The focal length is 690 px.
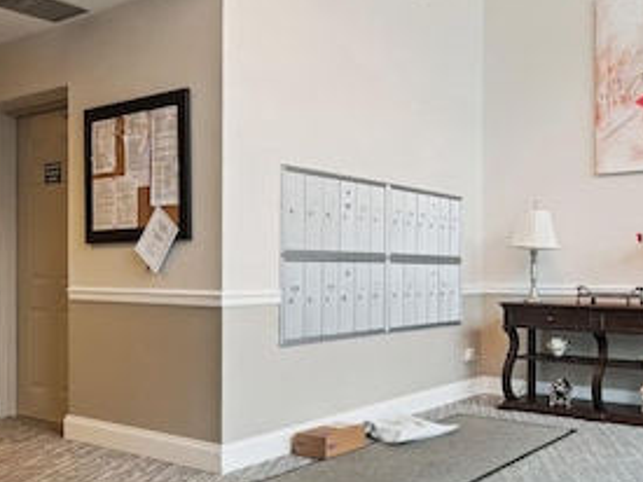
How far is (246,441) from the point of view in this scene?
12.1ft

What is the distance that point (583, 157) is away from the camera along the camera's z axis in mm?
4879

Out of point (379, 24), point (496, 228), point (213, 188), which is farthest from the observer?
point (496, 228)

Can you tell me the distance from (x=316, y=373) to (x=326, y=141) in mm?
1349

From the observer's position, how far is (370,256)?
4.45m

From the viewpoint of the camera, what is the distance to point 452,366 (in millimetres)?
5163

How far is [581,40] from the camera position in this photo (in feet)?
16.2

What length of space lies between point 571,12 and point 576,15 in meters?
0.04

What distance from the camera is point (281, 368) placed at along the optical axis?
391 cm

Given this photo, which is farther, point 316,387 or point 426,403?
point 426,403

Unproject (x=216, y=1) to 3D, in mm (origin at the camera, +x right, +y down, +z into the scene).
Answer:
(-480, -1191, 3717)

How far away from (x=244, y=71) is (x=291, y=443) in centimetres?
198

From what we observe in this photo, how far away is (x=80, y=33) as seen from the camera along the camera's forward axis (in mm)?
4536

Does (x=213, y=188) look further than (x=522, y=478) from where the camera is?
Yes

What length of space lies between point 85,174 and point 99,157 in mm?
160

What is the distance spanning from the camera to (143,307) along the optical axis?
4049mm

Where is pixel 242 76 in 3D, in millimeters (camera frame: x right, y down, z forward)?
(-364, -834, 3745)

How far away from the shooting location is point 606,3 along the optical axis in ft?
15.7

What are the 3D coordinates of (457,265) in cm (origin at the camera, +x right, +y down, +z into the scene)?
(106, 19, 525)

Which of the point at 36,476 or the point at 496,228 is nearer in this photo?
the point at 36,476

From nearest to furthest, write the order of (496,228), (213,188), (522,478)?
(522,478) → (213,188) → (496,228)

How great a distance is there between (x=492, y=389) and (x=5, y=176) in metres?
3.76

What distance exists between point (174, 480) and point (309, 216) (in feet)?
5.01
